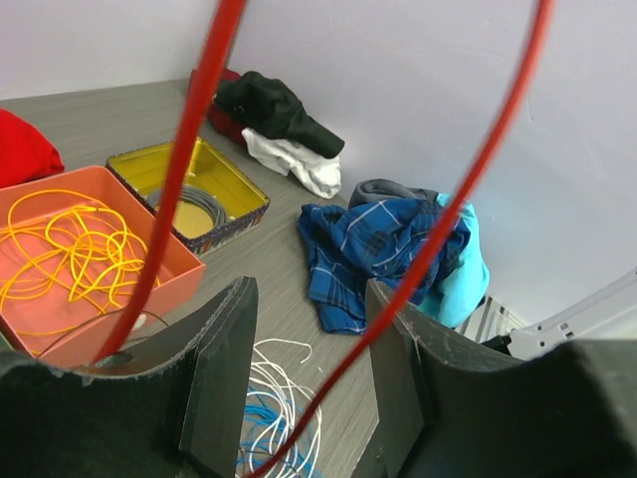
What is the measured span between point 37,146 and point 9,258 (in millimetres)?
168

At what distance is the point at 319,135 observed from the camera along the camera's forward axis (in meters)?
0.678

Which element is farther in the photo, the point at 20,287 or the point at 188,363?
the point at 20,287

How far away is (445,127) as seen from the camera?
0.696m

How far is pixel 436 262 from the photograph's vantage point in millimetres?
585

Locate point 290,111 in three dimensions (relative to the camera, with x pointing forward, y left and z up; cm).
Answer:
(65.9, 5.0, 21.9)

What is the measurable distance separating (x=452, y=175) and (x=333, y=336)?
38.5 cm

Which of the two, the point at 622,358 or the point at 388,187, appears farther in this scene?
the point at 388,187

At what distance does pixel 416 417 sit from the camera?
0.252 feet

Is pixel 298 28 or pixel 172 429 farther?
pixel 298 28

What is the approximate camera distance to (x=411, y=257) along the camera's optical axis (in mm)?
587

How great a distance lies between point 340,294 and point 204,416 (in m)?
0.498

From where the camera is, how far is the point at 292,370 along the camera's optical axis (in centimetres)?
48.1

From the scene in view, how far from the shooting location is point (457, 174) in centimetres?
72.0

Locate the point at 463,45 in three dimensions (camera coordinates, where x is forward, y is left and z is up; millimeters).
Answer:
(629, -234, 318)

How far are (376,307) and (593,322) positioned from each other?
377mm

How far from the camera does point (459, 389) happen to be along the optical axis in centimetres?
5.5

